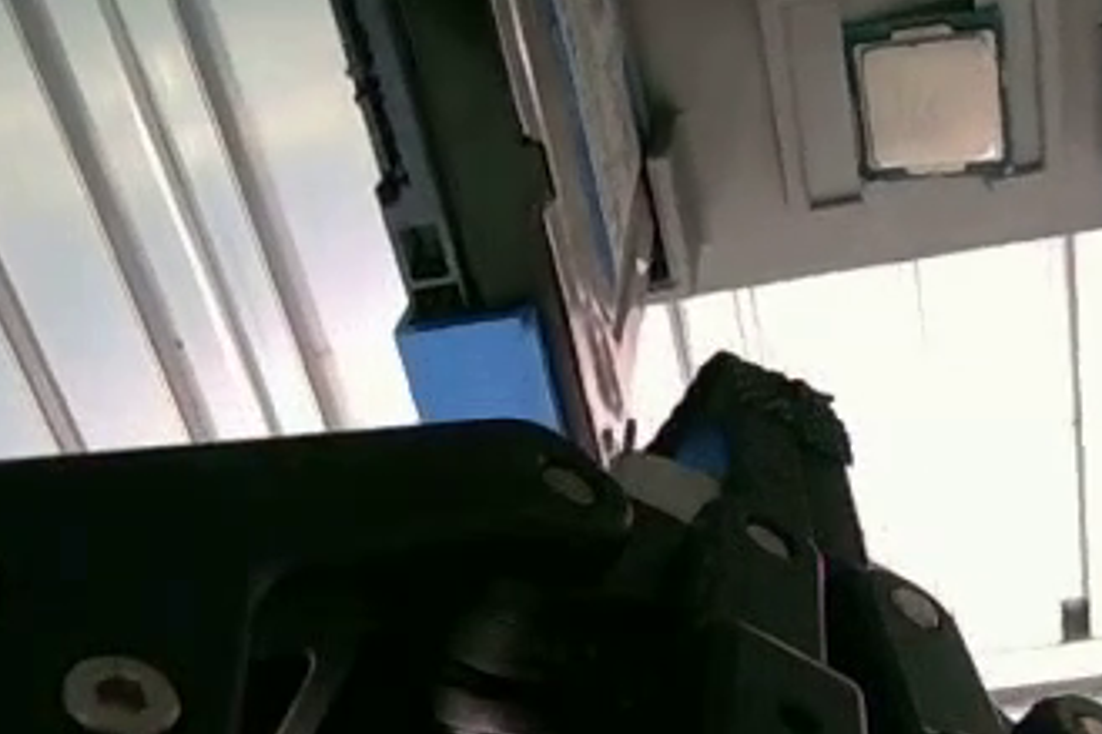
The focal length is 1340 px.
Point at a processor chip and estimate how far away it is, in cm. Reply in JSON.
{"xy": [929, 98], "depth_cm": 30.6}
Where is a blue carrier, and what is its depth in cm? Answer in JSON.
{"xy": [484, 356], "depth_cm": 18.8}
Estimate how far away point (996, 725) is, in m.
0.116
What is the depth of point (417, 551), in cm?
9.8
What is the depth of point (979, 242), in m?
0.333
